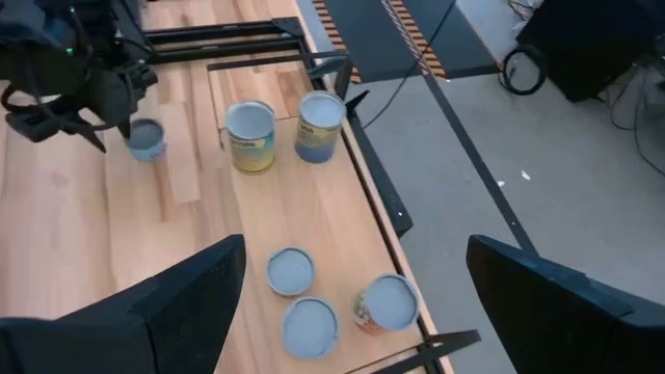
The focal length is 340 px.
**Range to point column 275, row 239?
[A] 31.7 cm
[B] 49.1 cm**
B

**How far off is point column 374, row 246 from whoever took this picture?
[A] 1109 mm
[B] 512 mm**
B

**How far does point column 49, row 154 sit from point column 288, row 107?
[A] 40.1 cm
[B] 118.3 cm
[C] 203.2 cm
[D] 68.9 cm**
A

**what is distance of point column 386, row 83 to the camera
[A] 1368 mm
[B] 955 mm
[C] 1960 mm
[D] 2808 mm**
C

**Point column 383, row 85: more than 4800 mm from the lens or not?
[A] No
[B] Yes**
A

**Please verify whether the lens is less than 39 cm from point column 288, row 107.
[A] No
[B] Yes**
A

